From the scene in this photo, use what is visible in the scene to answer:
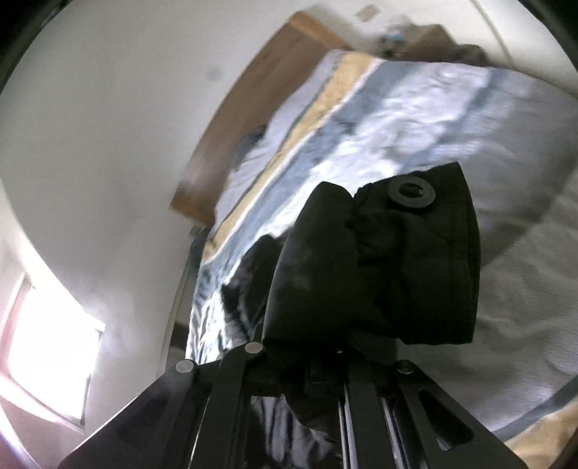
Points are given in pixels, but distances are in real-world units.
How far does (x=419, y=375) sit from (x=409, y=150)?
1.373 feet

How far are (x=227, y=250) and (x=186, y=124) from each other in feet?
3.15

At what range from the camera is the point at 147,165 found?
1.41 m

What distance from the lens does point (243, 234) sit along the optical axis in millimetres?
1047

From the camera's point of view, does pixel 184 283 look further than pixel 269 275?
Yes

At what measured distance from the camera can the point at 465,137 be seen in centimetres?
24.9

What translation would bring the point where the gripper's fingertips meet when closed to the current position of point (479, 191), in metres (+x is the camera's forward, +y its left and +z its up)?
(0.084, -0.247, 0.108)

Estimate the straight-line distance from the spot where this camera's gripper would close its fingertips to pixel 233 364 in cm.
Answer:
6.7

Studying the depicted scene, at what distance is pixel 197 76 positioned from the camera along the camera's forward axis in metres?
1.04

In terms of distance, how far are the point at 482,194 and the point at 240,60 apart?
1.47m

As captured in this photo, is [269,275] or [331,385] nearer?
[331,385]

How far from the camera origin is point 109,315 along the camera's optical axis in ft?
4.06

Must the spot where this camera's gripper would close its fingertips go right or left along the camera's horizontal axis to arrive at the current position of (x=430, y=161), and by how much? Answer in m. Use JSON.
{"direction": "right", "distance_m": 0.227}

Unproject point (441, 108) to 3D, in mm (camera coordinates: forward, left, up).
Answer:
(311, -299, 277)

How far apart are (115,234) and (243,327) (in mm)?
1761

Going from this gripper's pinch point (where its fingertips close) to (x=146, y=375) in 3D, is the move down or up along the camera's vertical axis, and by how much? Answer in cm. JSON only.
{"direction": "down", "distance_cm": 101.4}

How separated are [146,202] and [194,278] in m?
0.84

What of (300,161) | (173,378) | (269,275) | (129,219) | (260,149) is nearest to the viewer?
(173,378)

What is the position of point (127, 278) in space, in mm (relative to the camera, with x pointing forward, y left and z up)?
(1463, 1398, -278)

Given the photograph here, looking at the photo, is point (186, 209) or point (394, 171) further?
point (186, 209)

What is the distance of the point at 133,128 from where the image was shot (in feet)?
3.86

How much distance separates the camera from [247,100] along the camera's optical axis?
1.19 meters

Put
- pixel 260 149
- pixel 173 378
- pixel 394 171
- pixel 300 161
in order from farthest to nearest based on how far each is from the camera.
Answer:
pixel 260 149, pixel 300 161, pixel 394 171, pixel 173 378

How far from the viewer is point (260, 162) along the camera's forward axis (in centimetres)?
123.7

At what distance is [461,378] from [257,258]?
0.45m

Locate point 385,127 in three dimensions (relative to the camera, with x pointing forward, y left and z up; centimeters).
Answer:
(46.1, -22.8, 29.4)

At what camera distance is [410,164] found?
13.48 inches
